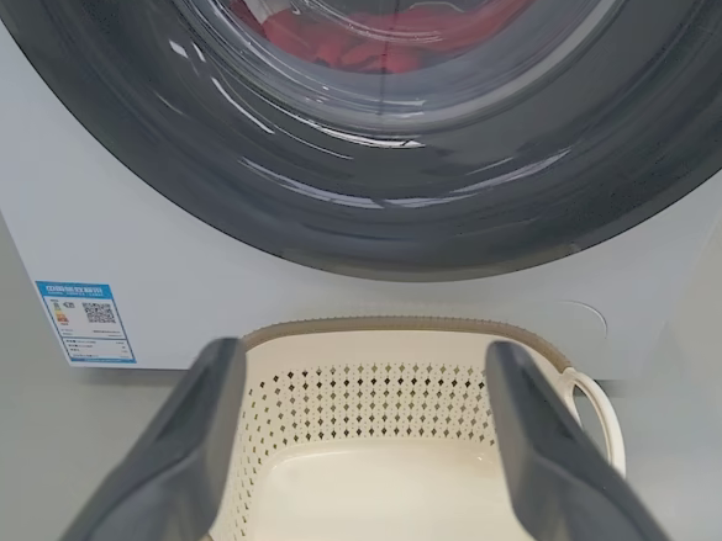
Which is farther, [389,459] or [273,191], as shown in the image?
[389,459]

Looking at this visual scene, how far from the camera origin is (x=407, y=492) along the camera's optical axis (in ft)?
1.691

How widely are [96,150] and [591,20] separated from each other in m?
0.344

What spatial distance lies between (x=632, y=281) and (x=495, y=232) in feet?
0.577

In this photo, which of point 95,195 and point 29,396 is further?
point 29,396

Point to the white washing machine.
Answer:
[177,247]

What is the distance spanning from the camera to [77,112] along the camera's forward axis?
38.7 cm

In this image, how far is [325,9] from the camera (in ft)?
1.406

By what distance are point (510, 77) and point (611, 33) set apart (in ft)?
0.233

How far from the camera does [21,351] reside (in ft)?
2.072

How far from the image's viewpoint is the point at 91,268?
0.502 metres

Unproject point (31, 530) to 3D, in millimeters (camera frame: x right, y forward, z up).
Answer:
(-266, 477, -211)

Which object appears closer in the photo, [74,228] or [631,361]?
[74,228]

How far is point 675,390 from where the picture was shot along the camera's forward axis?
2.062ft

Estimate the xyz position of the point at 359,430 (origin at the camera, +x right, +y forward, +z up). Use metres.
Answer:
(-0.001, 0.545, -0.148)

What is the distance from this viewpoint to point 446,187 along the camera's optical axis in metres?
0.401

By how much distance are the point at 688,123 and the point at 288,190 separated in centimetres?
25.3

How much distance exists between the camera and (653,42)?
1.133 feet
